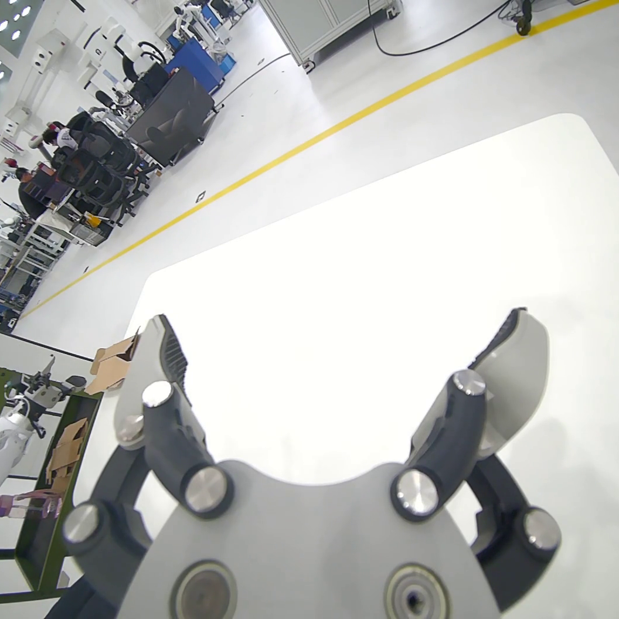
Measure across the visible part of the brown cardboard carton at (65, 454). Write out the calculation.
Physical size ≈ 23.5 cm
Edge pixels: (52, 489), (80, 419)
Apparent size = sqrt((80 - 52)^2 + (489 - 419)^2) = 75 px
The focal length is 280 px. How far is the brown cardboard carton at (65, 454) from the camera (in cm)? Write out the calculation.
Depth = focal length * physical size / apparent size = 280 * 23.5 / 75 = 87.7 cm
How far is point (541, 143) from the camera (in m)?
0.338
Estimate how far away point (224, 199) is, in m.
2.352
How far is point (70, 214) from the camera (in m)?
3.380
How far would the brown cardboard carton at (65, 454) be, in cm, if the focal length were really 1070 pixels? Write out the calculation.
Depth = focal length * physical size / apparent size = 1070 * 23.5 / 75 = 335.3 cm
